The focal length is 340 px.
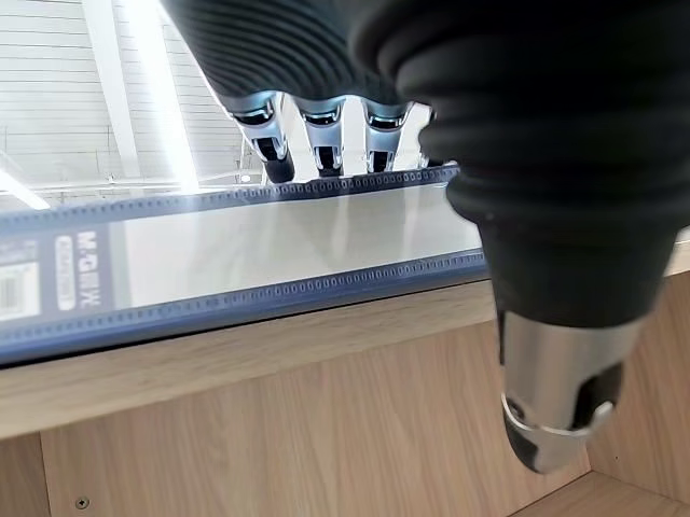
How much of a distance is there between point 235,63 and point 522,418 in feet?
0.355

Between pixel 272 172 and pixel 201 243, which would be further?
pixel 272 172

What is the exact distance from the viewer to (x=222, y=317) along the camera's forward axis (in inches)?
4.22

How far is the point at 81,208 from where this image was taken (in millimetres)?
98

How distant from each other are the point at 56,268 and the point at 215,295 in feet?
0.144

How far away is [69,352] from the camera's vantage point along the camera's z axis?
0.343ft

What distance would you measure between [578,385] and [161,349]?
0.394 ft

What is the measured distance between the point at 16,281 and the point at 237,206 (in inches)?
2.53

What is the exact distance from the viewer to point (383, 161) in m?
0.143

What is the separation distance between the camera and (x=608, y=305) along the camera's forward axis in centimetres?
6.2

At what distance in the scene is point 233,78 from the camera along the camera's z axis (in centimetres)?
8.2

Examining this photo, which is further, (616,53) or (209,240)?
(209,240)

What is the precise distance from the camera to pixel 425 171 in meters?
0.119

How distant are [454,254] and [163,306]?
0.096m

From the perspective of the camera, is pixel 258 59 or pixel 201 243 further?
pixel 201 243

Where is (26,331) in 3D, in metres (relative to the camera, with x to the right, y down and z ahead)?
(-0.094, 0.015, 0.097)

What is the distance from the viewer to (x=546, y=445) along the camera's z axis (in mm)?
85

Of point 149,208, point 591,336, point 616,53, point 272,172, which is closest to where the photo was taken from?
point 616,53

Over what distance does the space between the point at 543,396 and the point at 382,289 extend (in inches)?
2.12

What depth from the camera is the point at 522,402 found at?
0.083m

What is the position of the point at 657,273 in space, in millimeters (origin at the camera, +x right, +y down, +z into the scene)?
(53, -1, 59)

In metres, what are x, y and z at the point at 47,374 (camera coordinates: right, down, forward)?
(-0.097, 0.031, 0.108)

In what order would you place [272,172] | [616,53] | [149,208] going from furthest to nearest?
[272,172]
[149,208]
[616,53]
